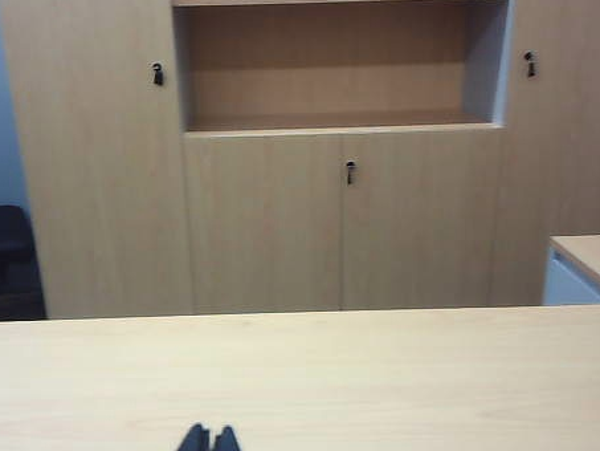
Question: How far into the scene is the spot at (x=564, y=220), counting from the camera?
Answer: 6.8 feet

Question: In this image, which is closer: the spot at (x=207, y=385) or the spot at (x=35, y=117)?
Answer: the spot at (x=207, y=385)

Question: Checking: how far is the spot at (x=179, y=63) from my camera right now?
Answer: 6.2 feet

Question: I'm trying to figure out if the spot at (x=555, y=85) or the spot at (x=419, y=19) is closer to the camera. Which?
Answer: the spot at (x=555, y=85)

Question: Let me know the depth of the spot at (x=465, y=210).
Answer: 6.7 feet

